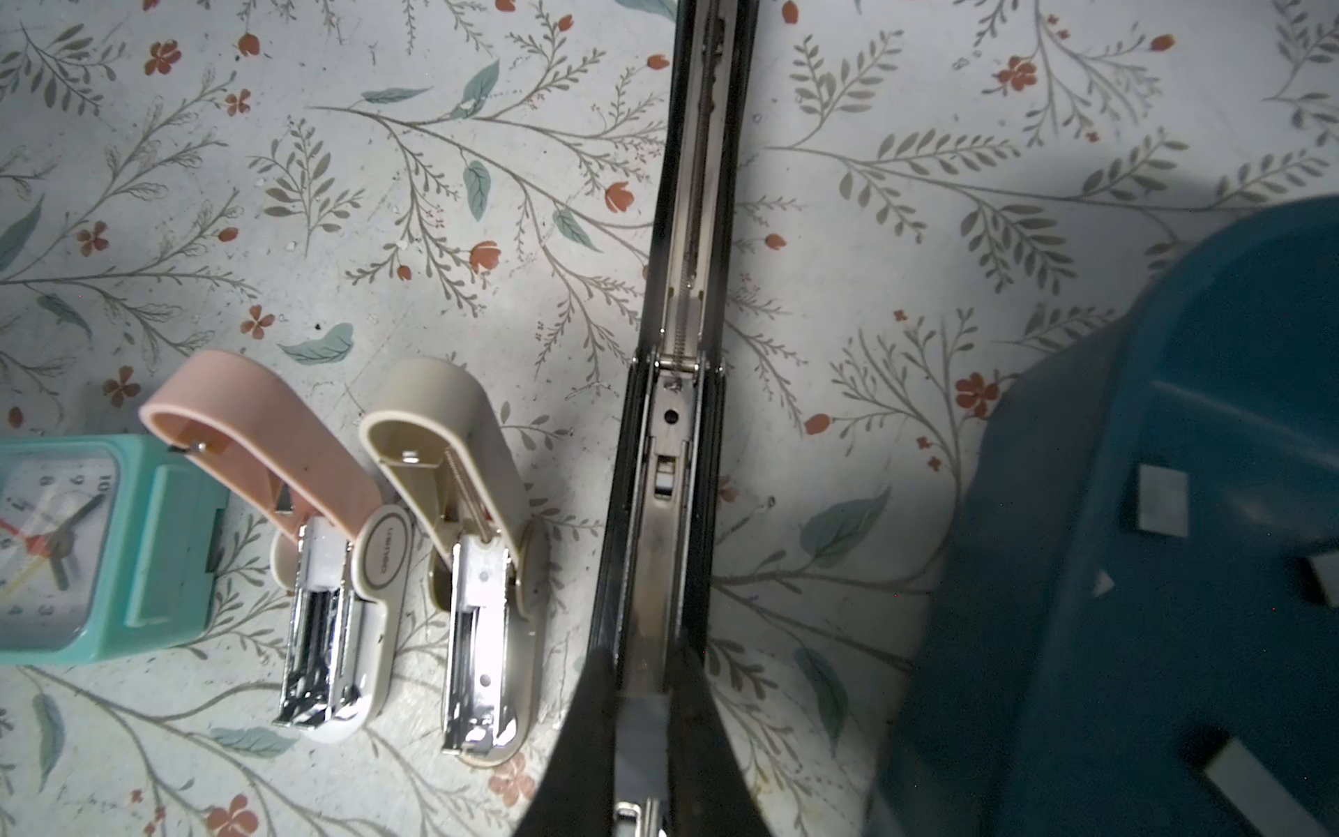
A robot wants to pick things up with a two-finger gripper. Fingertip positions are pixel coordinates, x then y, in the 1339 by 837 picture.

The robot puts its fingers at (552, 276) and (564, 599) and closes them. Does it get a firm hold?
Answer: No

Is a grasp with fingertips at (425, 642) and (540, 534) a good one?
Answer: No

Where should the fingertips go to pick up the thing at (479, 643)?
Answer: [[402, 585], [573, 591]]

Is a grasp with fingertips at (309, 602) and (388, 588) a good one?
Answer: No

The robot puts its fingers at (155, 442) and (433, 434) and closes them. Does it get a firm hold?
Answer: No

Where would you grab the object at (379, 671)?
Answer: [[234, 646], [385, 304]]

